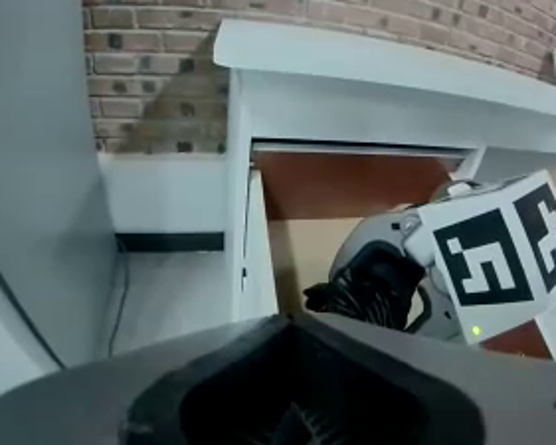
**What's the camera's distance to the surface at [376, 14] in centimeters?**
70.2 centimeters.

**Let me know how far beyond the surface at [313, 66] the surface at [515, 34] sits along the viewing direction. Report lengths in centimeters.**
59.0 centimeters.

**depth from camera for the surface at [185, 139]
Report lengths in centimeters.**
84.8 centimeters.

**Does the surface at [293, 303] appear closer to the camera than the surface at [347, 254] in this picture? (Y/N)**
N.

